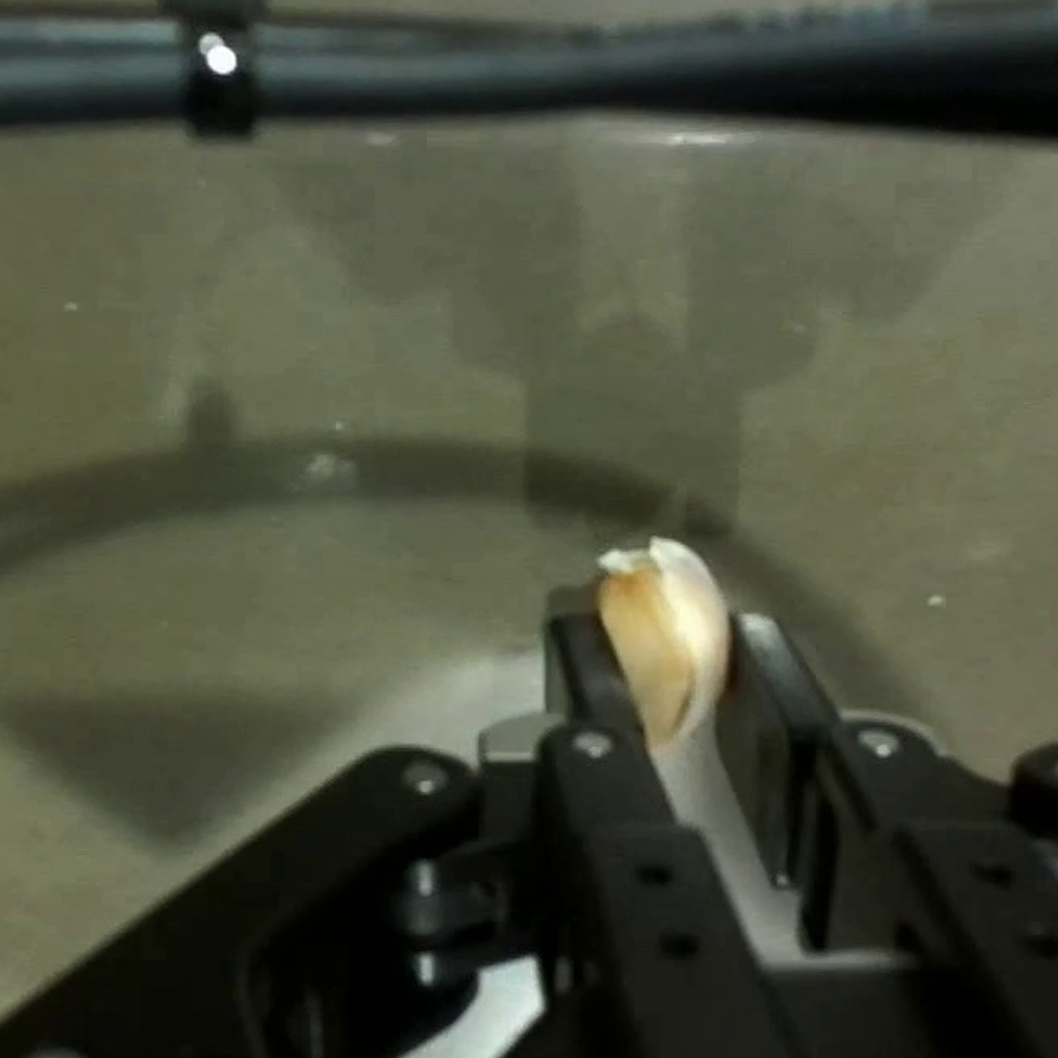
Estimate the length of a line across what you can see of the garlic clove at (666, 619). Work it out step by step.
True size ≈ 2.6 cm
Opposite edges: (639, 549), (705, 720)
Size in pixels = sqrt((705 - 639)^2 + (720 - 549)^2) = 183 px
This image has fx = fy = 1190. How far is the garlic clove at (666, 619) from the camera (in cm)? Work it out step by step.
Depth = focal length * true size / size in pixels = 1190 * 2.6 / 183 = 16.9 cm
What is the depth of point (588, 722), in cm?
13.2
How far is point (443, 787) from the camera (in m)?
0.12
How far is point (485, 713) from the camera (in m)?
0.20
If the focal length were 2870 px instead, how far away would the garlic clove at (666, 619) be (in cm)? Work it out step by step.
Depth = focal length * true size / size in pixels = 2870 * 2.6 / 183 = 40.8 cm
